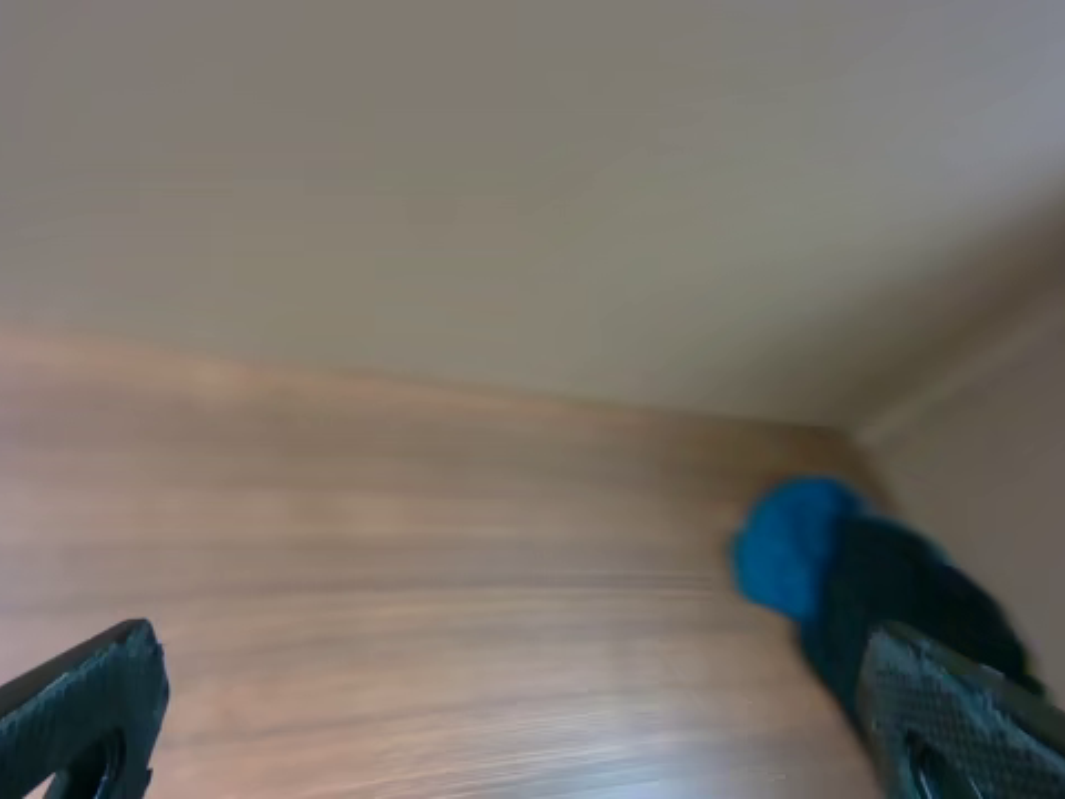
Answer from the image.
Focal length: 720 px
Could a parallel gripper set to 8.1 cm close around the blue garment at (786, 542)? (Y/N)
N
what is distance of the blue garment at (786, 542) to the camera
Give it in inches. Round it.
33 in or so.
